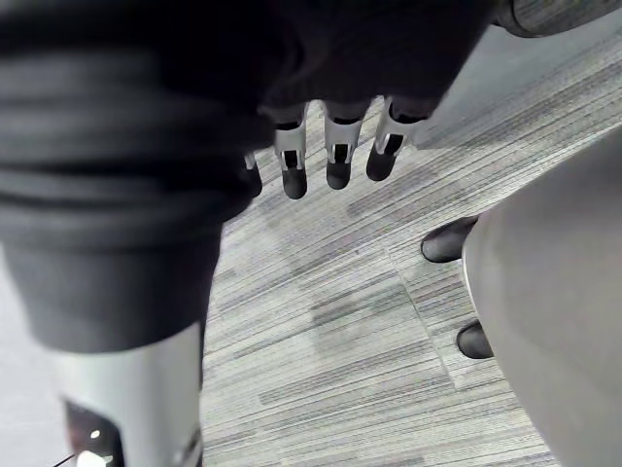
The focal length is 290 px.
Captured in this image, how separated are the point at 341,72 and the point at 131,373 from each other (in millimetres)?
74

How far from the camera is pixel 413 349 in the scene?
24.37 inches

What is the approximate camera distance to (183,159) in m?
0.048

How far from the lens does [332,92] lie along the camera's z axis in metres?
0.069

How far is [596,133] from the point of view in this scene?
49.2cm

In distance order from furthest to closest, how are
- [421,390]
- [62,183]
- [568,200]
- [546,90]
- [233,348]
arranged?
1. [233,348]
2. [421,390]
3. [546,90]
4. [568,200]
5. [62,183]

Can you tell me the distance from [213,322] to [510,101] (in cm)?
83.3

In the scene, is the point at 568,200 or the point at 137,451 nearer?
the point at 137,451

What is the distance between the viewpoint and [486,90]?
0.538 m

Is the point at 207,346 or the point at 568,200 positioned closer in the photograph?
the point at 568,200

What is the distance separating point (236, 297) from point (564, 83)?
2.634 feet

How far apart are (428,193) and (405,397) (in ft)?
1.416

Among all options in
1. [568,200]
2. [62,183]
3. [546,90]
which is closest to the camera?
[62,183]

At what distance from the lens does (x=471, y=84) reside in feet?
1.783

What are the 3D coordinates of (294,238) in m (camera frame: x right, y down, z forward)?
(-0.017, -0.011, 0.708)

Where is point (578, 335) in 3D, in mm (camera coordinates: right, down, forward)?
(140, 46, 147)

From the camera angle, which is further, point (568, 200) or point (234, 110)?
point (568, 200)

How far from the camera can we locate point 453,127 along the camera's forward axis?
56.5 centimetres

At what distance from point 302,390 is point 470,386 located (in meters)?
0.368

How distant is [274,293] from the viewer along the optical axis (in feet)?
2.427

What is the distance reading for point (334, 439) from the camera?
69.8 centimetres

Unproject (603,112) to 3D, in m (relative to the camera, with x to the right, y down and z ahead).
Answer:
(0.505, -0.219, 0.484)

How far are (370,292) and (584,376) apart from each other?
50.0 cm
